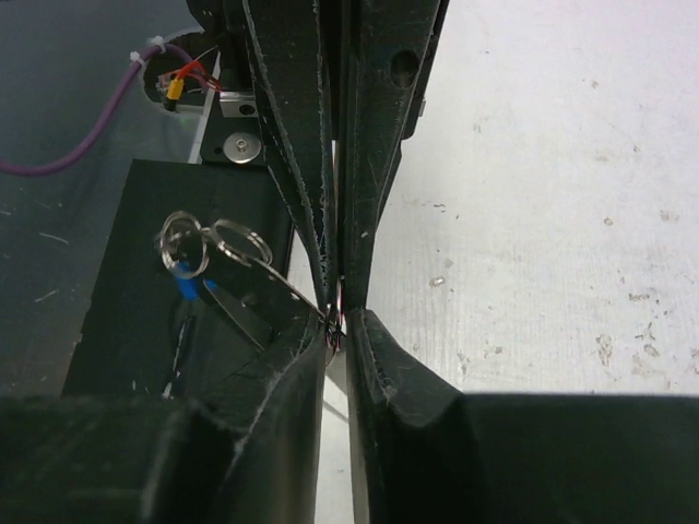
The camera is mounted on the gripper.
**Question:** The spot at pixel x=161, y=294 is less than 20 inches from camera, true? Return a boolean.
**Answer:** true

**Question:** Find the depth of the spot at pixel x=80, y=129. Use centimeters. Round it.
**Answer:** 39 centimeters

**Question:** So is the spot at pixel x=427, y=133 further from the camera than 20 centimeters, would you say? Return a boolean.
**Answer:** true

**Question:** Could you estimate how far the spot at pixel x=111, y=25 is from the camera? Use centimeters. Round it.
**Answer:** 43 centimeters

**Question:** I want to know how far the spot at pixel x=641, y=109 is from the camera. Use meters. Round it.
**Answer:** 0.41 meters

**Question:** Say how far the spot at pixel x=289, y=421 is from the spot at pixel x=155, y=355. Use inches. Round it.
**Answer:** 11 inches

